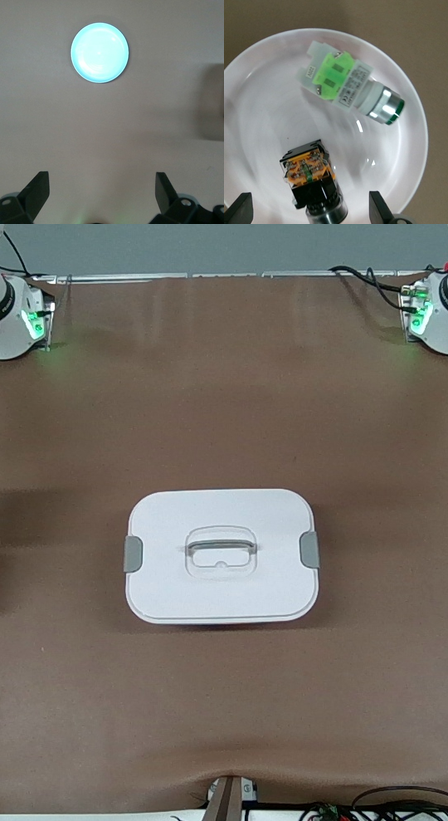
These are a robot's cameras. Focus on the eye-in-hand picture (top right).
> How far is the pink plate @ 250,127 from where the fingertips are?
The pink plate @ 250,127 is 3.1in away.
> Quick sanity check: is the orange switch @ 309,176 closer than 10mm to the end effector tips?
No.
